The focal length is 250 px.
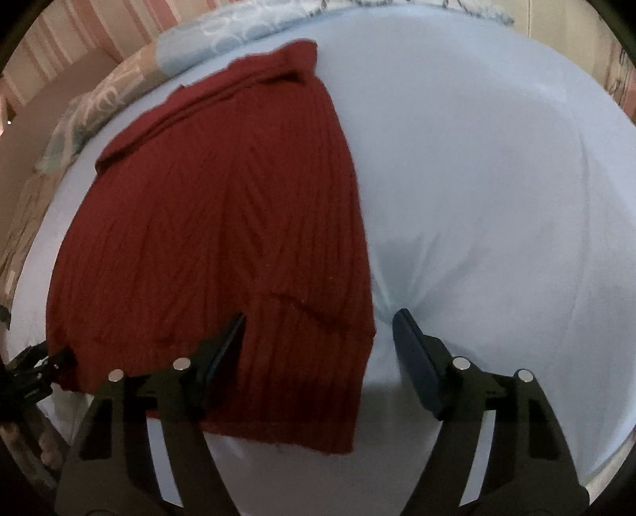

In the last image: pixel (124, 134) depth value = 31 centimetres.
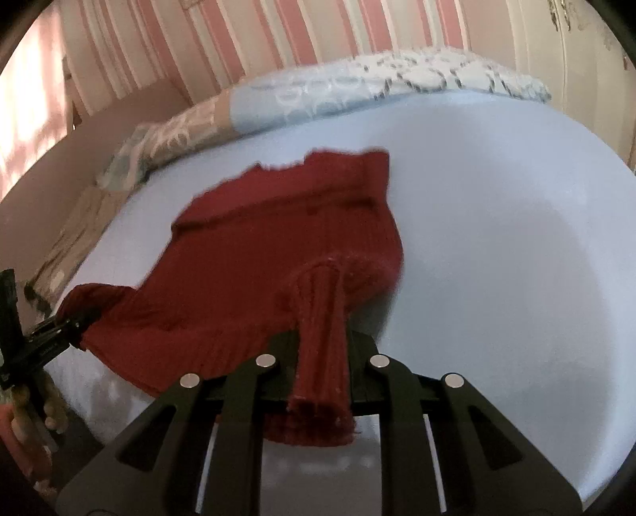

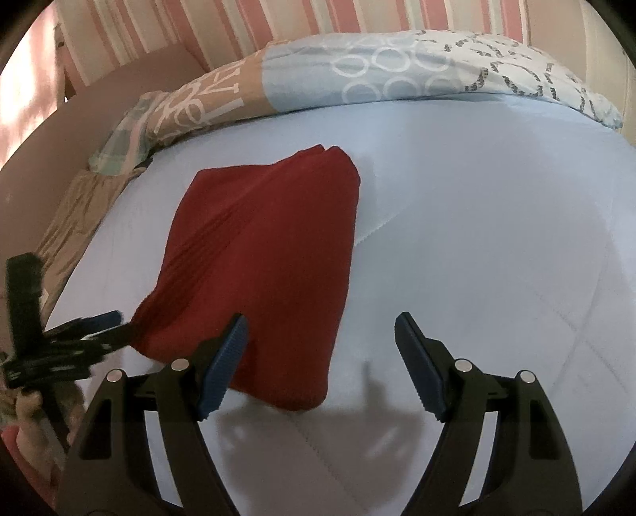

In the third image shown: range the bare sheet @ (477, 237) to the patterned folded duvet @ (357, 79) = 47 centimetres.
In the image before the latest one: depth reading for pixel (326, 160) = 47 centimetres.
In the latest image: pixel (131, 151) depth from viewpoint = 74 centimetres.
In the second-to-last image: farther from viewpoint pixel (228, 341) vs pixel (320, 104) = Pixel (320, 104).
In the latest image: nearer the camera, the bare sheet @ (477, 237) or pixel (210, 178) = The bare sheet @ (477, 237).
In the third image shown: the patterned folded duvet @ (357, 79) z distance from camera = 47 centimetres.
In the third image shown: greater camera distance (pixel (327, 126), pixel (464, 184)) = Pixel (327, 126).
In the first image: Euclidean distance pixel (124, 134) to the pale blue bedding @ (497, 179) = 55 centimetres.
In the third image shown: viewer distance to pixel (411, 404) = 15 centimetres.
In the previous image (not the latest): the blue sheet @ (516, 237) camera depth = 24 centimetres.
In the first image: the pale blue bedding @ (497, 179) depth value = 14 centimetres.
